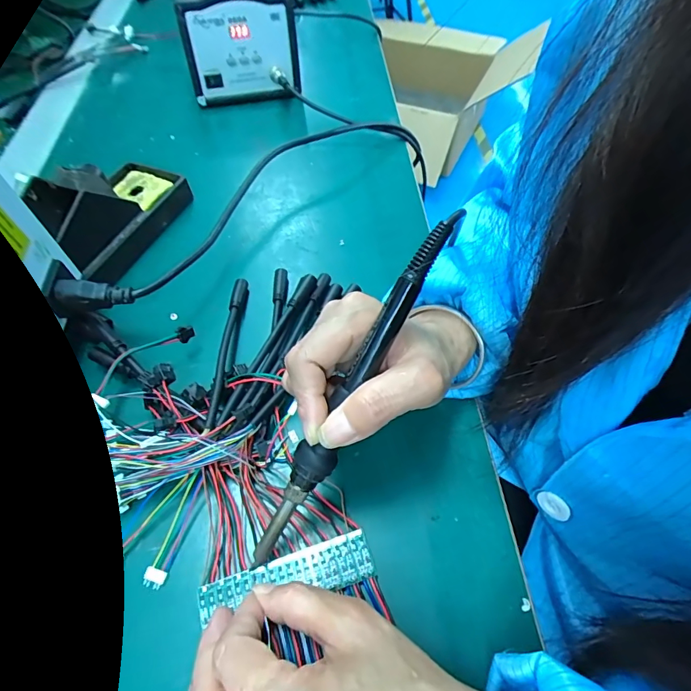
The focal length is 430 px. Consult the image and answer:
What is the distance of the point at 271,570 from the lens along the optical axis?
9.55 inches

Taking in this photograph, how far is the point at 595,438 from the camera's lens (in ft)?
0.605

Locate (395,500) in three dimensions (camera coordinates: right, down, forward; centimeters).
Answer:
(3.1, 9.6, 26.9)

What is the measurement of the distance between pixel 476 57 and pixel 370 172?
1.981m

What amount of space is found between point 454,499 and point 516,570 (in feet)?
0.162

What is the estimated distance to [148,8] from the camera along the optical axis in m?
0.747

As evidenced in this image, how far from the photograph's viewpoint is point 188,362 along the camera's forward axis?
0.329 meters

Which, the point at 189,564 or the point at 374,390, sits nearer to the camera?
the point at 374,390

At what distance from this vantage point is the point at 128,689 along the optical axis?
21.7 centimetres

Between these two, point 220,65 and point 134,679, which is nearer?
point 134,679

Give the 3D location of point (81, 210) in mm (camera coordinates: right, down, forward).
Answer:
(-205, -105, 337)

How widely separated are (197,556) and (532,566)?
8.75 inches

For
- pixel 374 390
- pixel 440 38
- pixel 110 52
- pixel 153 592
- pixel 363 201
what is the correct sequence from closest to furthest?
pixel 374 390 → pixel 153 592 → pixel 363 201 → pixel 110 52 → pixel 440 38

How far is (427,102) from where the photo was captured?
180.4 centimetres

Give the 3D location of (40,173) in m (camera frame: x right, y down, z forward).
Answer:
(-0.345, -0.195, 0.490)

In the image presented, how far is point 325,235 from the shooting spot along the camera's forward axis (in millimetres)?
410

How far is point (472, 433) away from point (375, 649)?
0.484 feet

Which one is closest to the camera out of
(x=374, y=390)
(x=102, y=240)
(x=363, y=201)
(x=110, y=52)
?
(x=374, y=390)

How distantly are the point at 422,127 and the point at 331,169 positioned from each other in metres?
1.198

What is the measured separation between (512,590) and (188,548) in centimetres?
18.6

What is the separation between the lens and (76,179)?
33.7 cm

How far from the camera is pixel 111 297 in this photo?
0.305m

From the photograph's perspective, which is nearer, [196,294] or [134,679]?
[134,679]
